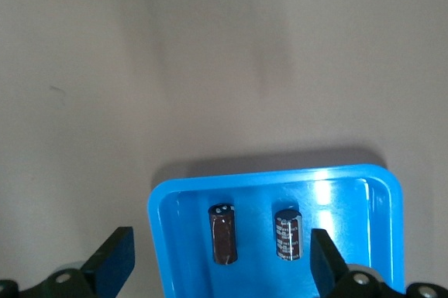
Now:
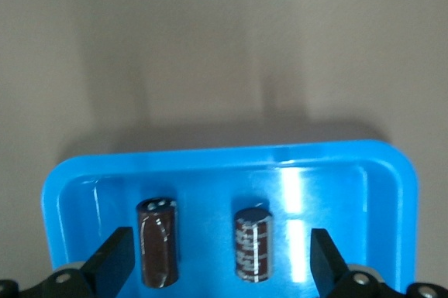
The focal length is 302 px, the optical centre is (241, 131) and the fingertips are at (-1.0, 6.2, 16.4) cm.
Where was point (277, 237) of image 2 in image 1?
[305, 229]
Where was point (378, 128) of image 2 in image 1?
[376, 152]
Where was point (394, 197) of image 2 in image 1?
[386, 204]
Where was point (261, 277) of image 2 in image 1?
[295, 257]
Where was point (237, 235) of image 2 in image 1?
[277, 229]
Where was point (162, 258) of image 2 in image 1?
[227, 244]
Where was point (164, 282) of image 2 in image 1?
[228, 260]
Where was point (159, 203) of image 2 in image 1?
[222, 208]
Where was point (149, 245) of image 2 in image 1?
[218, 236]
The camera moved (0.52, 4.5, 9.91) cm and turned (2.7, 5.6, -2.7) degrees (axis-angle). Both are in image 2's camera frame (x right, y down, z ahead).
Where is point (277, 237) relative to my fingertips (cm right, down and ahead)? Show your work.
Same point in image 1: (305, 229)
Lens distortion: small
With the camera's turn undone = (305, 229) rotated by (-2.7, -5.6, 2.7) degrees = (271, 246)
Disparity in y = 246 - 237 = 9 px, too small to triangulate
Estimated depth ≈ 24.3 cm
Right of the camera ≈ 2.9 cm
Down from the camera ≈ 8.7 cm
From the fingertips = (right, down, depth) - fingertips = (2.9, 8.7, 24.3) - (-1.0, 6.2, 16.4) = (3.9, 2.5, 7.9) cm
Between the fingers? no
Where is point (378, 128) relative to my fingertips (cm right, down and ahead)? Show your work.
Same point in image 1: (376, 152)
Lens distortion: small
With the camera's turn undone = (376, 152) rotated by (-2.7, -5.6, 2.7) degrees = (341, 171)
Disparity in y = 171 - 128 = 43 px
Pixels from centre = 171 - 131 = 40 px
Depth = (focal length × move down - pixels from centre × move ahead) / disparity = (302 × 4.5 - 40 × 9.91) / 43 = (1359 - 396.4) / 43 = 962.6 / 43 = 22.4 cm
Right of the camera = (x - centre x) × depth / focal length = (378 - 241) × 22.4 / 302 = 10.2 cm
Down from the camera = (y - centre y) × depth / focal length = (128 - 131) × 22.4 / 302 = -0.2 cm
From the fingertips = (right, down, depth) - fingertips = (10.2, -0.2, 22.4) - (-1.0, 6.2, 16.4) = (11.2, -6.4, 6.0) cm
Between the fingers? no
